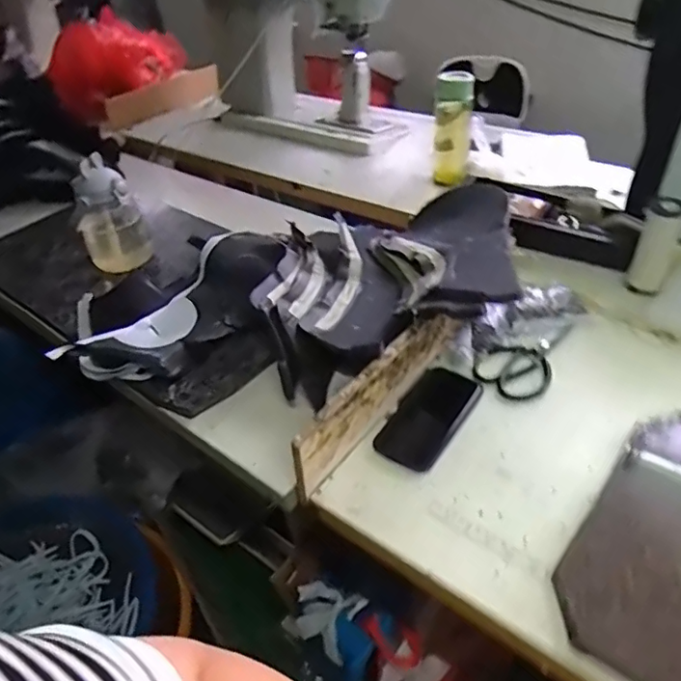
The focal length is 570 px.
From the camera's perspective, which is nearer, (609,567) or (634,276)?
(609,567)

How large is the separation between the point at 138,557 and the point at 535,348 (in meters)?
0.89

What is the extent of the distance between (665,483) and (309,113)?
172.1 cm

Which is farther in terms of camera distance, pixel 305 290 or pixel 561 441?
pixel 305 290

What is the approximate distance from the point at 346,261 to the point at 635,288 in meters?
0.46

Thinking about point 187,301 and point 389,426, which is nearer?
point 389,426

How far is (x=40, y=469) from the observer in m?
1.41

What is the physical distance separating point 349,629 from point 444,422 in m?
0.47

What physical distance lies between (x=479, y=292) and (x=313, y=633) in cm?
64.9

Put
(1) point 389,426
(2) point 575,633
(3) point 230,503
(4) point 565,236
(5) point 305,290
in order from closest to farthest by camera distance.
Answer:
1. (2) point 575,633
2. (1) point 389,426
3. (5) point 305,290
4. (4) point 565,236
5. (3) point 230,503

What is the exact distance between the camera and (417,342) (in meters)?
0.77

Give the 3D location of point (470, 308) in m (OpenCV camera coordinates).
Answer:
(0.165, -0.041, 0.727)

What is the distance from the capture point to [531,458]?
0.69 metres

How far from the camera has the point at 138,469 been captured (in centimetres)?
132.0

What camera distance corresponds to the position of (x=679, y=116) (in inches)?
38.05

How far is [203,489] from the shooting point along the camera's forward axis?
141.7 centimetres

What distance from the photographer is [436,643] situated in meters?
0.95

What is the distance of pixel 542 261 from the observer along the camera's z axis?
949mm

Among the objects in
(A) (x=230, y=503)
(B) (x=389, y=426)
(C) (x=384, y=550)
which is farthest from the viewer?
(A) (x=230, y=503)

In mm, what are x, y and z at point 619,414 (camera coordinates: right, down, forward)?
(356, 94, 729)

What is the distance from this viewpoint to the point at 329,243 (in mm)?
980

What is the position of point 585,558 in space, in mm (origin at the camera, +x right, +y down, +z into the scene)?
(249, 222, 581)

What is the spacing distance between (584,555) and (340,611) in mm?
525
